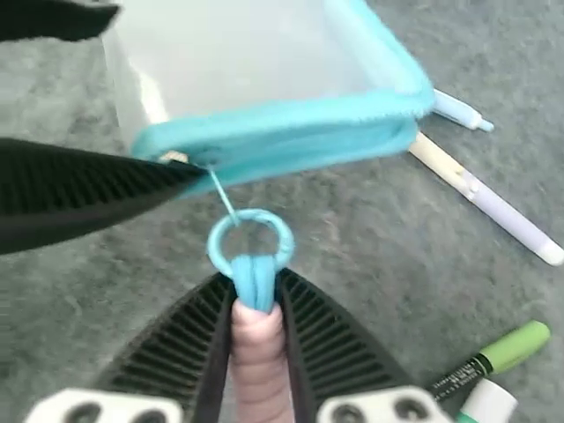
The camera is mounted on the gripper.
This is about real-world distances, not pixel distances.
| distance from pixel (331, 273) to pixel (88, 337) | 13 cm |
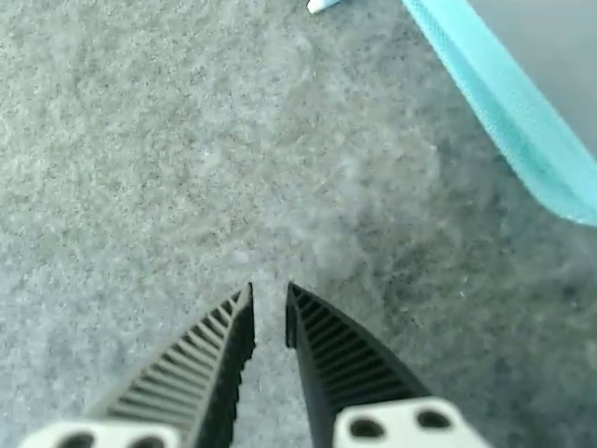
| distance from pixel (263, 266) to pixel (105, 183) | 9 cm |
